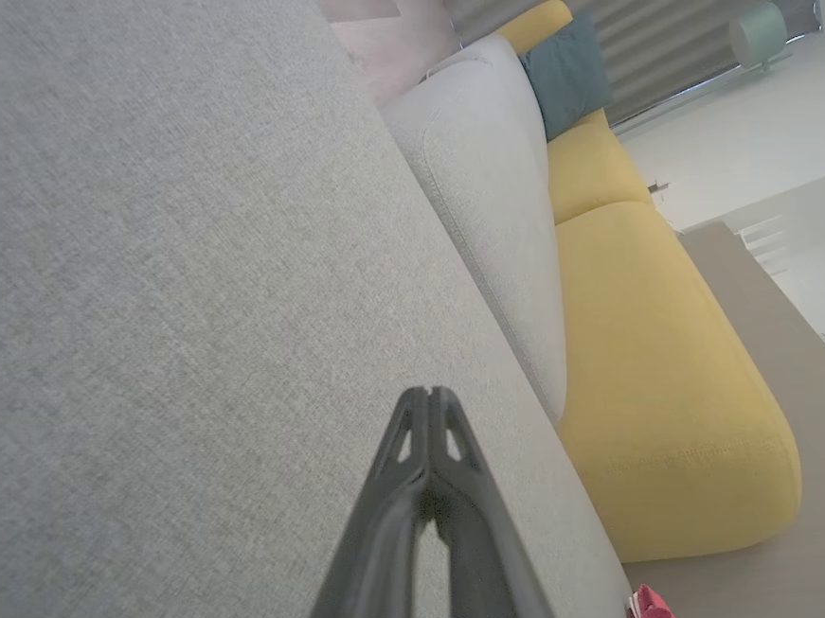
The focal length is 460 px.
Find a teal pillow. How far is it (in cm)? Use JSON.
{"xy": [563, 62], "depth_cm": 234.0}
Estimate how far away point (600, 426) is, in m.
0.840
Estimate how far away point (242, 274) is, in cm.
18.5
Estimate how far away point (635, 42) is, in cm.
299.3
